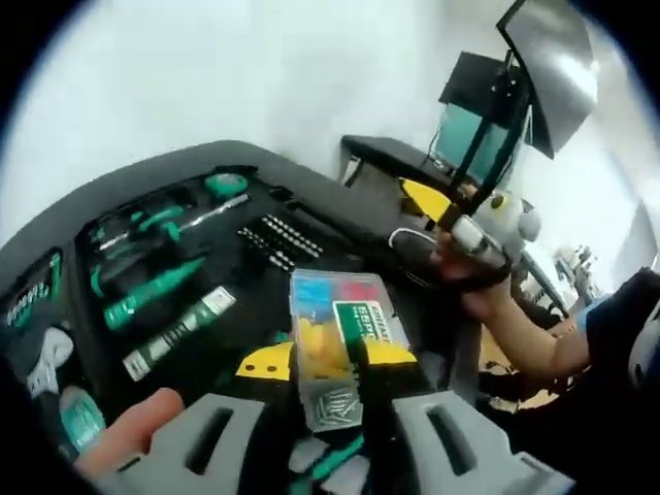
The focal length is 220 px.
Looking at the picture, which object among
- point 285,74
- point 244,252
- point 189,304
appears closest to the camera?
point 189,304

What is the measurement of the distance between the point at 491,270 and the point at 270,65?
70.5 centimetres

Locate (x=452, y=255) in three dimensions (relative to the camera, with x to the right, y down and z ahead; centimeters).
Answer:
(15.1, 1.1, 24.9)

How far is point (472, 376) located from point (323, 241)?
0.216 m

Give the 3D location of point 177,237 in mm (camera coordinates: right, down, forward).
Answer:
(-149, -9, 169)

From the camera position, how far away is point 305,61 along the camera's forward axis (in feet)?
1.721

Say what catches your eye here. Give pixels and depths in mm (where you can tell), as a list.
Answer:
- open black toolbox [130, 274]
- green-handled screwdriver [153, 294]: 121 mm

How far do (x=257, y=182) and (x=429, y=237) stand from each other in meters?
0.308

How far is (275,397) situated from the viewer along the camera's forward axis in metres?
0.061

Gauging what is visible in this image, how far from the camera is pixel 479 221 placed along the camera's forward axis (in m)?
0.235

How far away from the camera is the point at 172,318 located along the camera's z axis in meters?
0.116

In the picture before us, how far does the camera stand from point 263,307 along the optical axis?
5.98 inches

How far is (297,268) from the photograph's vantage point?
0.195 m

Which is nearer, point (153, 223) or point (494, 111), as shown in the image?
point (153, 223)

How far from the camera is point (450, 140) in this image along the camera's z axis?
743 millimetres

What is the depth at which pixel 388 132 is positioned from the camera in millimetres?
1425

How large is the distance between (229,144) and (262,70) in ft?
0.819

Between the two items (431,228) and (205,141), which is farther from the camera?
(431,228)
